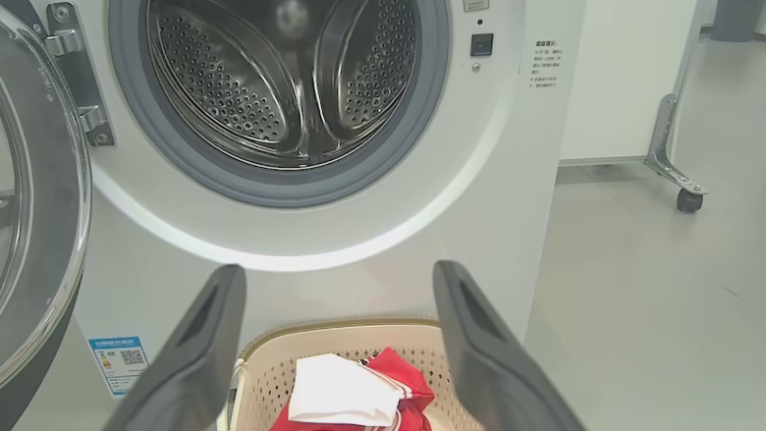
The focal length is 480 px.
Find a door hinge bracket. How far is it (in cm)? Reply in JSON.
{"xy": [67, 42], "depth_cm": 45.7}
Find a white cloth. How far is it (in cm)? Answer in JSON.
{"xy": [342, 394], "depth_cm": 54.4}
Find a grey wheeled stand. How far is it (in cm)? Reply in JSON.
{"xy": [660, 150], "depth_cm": 119.3}
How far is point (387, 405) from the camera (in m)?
0.536
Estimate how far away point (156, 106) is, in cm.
50.5
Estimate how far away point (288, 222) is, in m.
0.575
